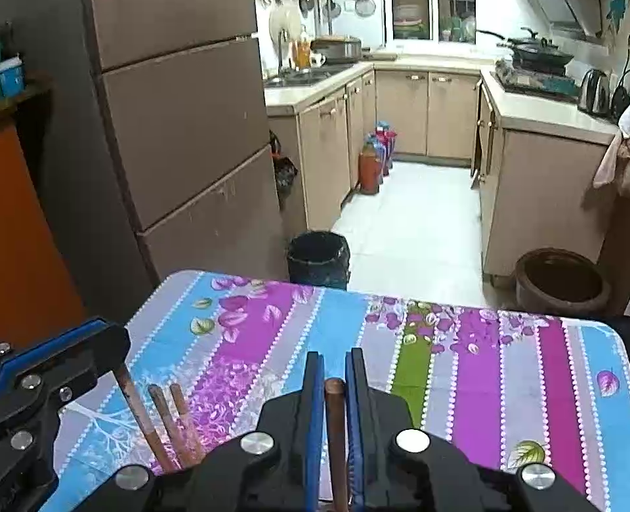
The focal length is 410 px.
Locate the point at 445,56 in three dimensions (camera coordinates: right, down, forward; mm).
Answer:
(1010, -1579, 2778)

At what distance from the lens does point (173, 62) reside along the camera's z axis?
78.1 centimetres

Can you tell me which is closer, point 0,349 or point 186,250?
point 0,349

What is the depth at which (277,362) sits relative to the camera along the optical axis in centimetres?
52.9

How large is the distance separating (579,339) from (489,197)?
4.296ft

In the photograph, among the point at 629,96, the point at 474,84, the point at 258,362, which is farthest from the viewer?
the point at 474,84

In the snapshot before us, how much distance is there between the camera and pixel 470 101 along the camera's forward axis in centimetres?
258.5

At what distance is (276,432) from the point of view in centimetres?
8.7

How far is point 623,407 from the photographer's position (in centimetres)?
38.3

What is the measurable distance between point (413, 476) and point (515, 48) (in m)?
2.21

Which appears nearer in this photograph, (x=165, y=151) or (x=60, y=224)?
(x=165, y=151)

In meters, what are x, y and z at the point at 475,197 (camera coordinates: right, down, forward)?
(1.053, -0.389, 2.491)

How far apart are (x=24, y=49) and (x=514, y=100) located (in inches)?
70.51

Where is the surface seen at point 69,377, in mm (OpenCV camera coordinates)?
(-83, 40, 113)

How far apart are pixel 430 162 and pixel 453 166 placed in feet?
0.58

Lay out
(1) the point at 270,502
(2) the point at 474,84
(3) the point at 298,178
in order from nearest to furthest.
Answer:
(1) the point at 270,502 < (3) the point at 298,178 < (2) the point at 474,84

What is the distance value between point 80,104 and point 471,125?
2650 millimetres

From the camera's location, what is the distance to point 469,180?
8.985 ft

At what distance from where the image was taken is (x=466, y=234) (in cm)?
215.1

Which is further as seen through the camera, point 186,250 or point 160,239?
point 186,250

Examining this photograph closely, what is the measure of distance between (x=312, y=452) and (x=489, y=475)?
39 mm

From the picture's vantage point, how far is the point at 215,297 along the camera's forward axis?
65.6 cm

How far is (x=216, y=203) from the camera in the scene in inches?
40.75
